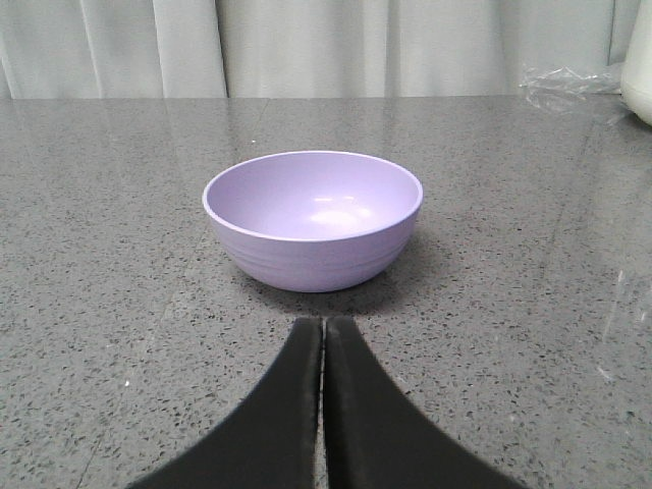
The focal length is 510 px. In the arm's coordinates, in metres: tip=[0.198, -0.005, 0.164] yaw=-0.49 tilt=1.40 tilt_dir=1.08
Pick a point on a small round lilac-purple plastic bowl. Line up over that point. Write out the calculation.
Small round lilac-purple plastic bowl: at (313, 219)
Where the gripper would land: below the image
Error right in the image ≈ -0.006 m
Error up in the image ≈ 0.230 m
Image right, in the arm's axes = (cos(yaw), sin(yaw)) = (cos(-0.49), sin(-0.49)) = (0.882, -0.471)
Image up, in the arm's axes = (-sin(yaw), cos(yaw)) = (0.471, 0.882)
Move = error right × image right + error up × image up = -0.006 × (0.882, -0.471) + 0.230 × (0.471, 0.882) = (0.103, 0.206) m
Goal = tip + move = (0.198, -0.005) + (0.103, 0.206) = (0.301, 0.201) m
Length of the move = √(0.103² + 0.206²) = 0.230 m
Lined up already (within 0.02 m)? 0.230 ≥ 0.02, so no
